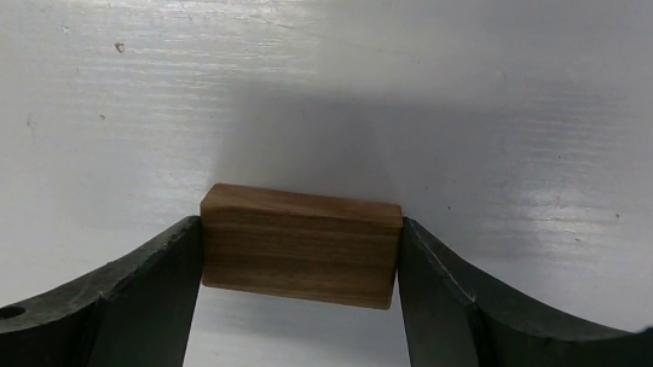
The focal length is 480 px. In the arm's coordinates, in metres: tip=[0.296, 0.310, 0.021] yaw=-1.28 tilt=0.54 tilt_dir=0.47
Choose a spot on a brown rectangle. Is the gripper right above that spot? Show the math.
Brown rectangle: pixel (273, 242)
Spot straight below the gripper: (299, 230)
Gap right in the picture ~ -0.008 m
Gap up in the picture ~ -0.001 m
Picture right, in the arm's axes = (cos(yaw), sin(yaw)) = (cos(-1.28), sin(-1.28)) = (0.287, -0.958)
Picture up, in the arm's axes = (-sin(yaw), cos(yaw)) = (0.958, 0.287)
Move = gap right * picture right + gap up * picture up = -0.008 * (0.287, -0.958) + (-0.001) * (0.958, 0.287) = (-0.003, 0.007) m
Target = tip + move = (0.296, 0.310) + (-0.003, 0.007) = (0.293, 0.317) m
Length of the move = sqrt((-0.003)**2 + 0.007**2) = 0.008 m
Lined up (within 0.02 m)? 0.008 < 0.02, so yes
